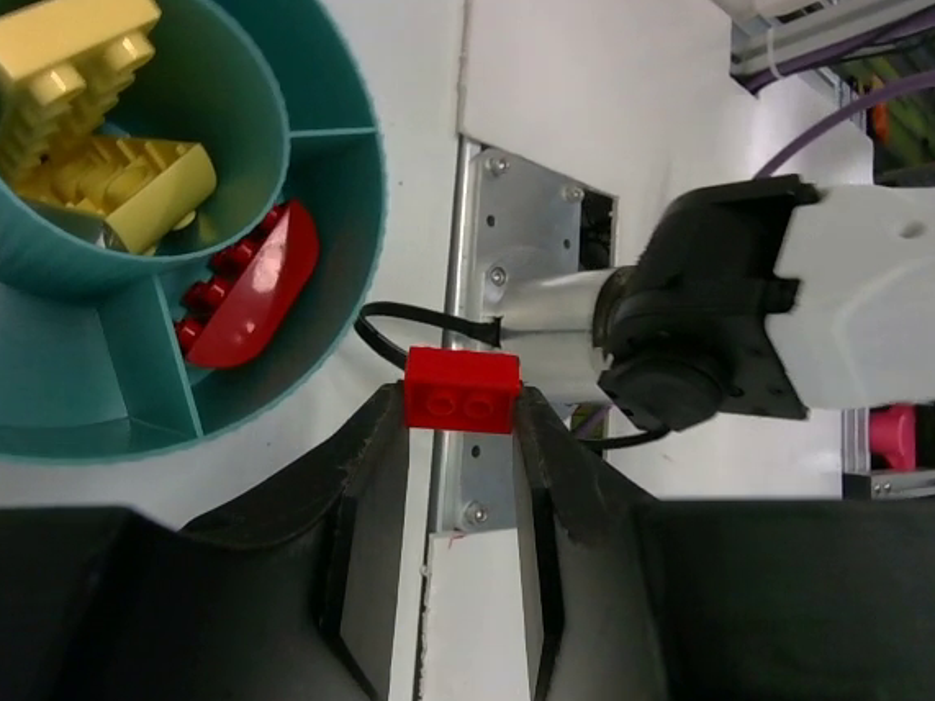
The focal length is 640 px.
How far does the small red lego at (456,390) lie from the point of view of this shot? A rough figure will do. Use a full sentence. The estimated depth of the small red lego at (456,390) from the camera is 5 inches.
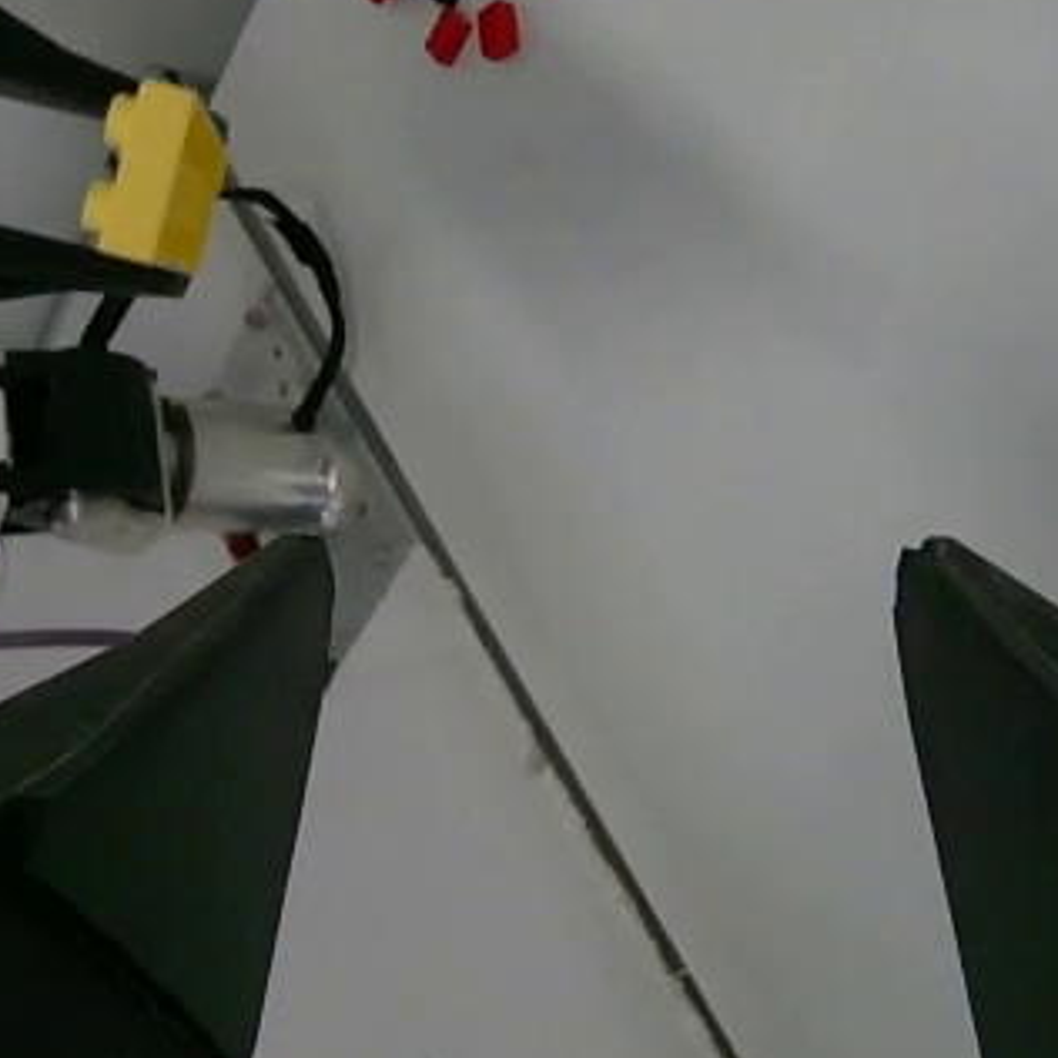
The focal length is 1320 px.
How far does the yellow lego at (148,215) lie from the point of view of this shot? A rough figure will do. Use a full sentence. The estimated depth of the yellow lego at (148,215) from the camera is 9 inches.
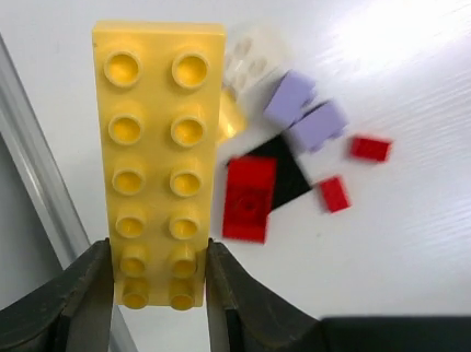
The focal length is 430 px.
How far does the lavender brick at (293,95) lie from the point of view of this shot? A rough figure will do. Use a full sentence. The estimated depth of the lavender brick at (293,95) from the camera is 11 inches.
